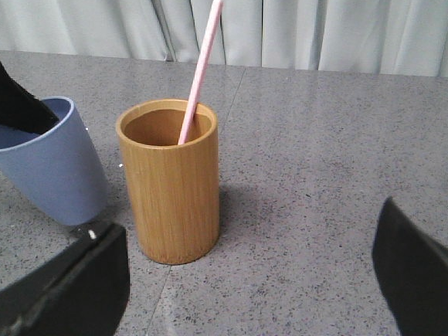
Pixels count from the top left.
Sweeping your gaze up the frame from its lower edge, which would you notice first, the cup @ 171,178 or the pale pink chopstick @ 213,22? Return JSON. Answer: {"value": "the cup"}
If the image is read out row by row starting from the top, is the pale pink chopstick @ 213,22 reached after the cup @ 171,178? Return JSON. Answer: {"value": "no"}
